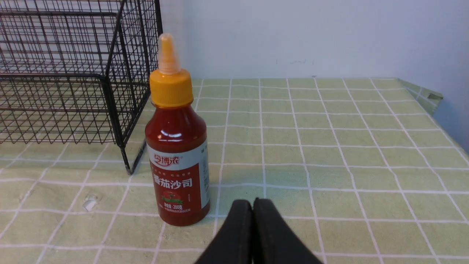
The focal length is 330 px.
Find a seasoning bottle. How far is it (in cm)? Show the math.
Location: (178, 146)
Edge pixels: (144, 131), (207, 128)
Size in pixels = √((207 - 144)² + (131 - 128)²) = 63 px
Actual size ≈ 5.1 cm
Depth = focal length × actual size / size in pixels = 330 × 5.1 / 63 = 26.7 cm
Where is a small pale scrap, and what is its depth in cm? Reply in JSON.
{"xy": [89, 202], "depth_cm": 34.0}
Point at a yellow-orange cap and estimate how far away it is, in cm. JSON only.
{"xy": [171, 88], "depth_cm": 24.7}
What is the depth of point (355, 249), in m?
0.30
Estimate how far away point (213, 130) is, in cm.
45.0
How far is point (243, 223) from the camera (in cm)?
9.5
